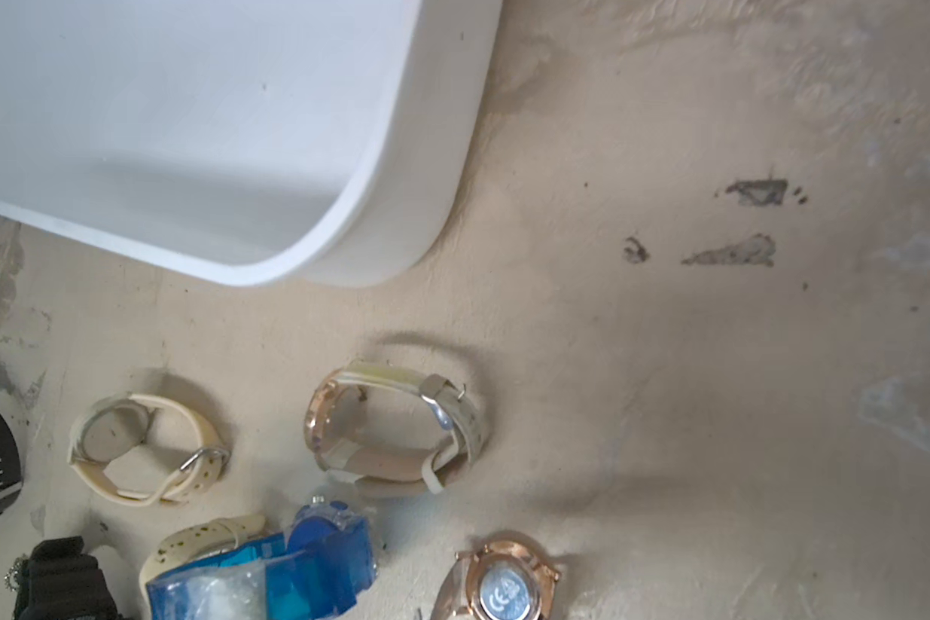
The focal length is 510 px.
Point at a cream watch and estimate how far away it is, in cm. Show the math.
Position in the image: (111, 429)
Endpoints: (70, 443), (227, 458)
Apparent size = √((227 − 70)² + (458 − 443)²) = 158 px
Real size ≈ 7.4 cm
Distance from the camera = focal length × real size / apparent size = 510 × 7.4 / 158 = 23.9 cm
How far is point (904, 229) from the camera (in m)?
0.14
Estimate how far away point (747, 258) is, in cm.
15.4
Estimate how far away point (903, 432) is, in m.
0.14
